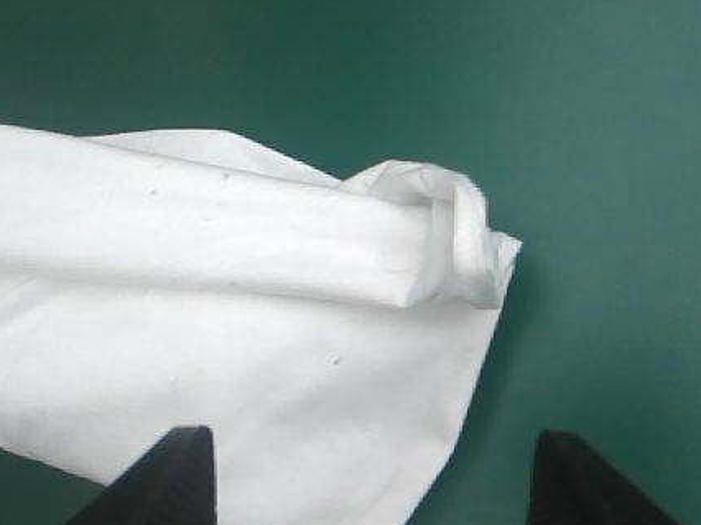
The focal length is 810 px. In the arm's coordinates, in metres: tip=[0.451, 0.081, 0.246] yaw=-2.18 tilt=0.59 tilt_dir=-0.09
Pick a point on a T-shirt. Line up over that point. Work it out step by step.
T-shirt: pixel (168, 297)
Where the gripper would land: (518, 436)
Gap right in the picture: about -0.133 m
Gap up in the picture: about 0.050 m
Picture right, in the arm's axes = (cos(yaw), sin(yaw)) = (cos(-2.18), sin(-2.18)) = (-0.572, -0.820)
Picture up, in the arm's axes = (-sin(yaw), cos(yaw)) = (0.820, -0.572)
Move = gap right * picture right + gap up * picture up = -0.133 * (-0.572, -0.820) + 0.050 * (0.820, -0.572) = (0.117, 0.080) m
New position = tip + move = (0.451, 0.081) + (0.117, 0.080) = (0.568, 0.161) m
Distance to move = sqrt(0.117^2 + 0.080^2) = 0.142 m
Lined up already (within 0.02 m)? 0.142 >= 0.02, so no
